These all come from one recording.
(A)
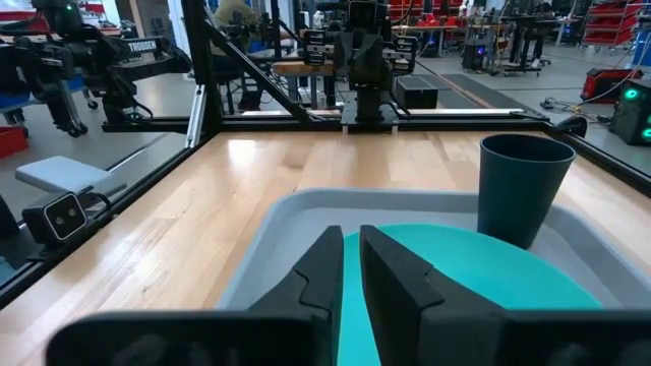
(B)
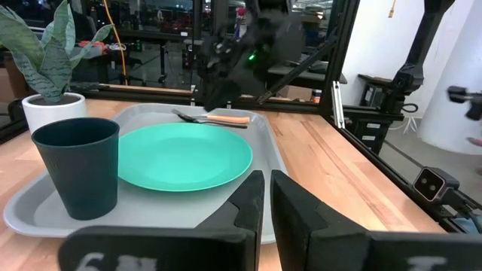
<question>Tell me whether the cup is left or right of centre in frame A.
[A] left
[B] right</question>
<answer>[B]</answer>
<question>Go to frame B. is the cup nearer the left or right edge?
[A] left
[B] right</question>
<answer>[A]</answer>
